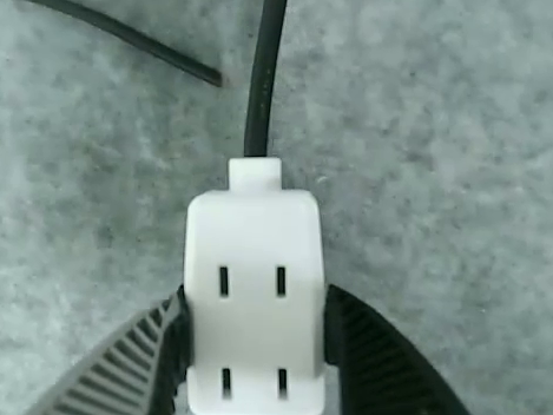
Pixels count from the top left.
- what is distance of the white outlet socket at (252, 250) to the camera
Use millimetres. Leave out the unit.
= 118
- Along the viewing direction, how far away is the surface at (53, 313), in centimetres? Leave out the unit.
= 17.4
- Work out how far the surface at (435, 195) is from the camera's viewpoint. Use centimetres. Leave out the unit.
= 14.4
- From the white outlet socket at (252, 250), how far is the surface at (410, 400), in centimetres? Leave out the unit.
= 4.6
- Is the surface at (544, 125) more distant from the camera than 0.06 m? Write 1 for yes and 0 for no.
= 1
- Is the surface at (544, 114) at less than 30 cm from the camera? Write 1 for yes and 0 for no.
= 1
